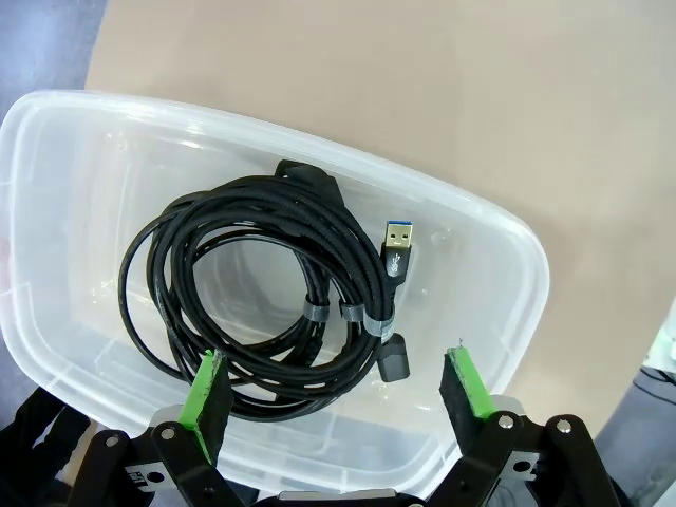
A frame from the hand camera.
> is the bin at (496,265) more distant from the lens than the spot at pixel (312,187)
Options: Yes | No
Yes
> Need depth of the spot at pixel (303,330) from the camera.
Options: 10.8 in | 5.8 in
10.8 in
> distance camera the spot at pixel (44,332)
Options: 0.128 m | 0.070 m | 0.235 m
0.235 m
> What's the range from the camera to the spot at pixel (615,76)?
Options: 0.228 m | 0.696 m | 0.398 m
0.228 m
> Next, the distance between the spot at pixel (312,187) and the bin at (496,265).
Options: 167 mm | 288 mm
167 mm
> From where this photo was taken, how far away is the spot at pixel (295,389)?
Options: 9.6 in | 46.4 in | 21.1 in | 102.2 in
9.6 in
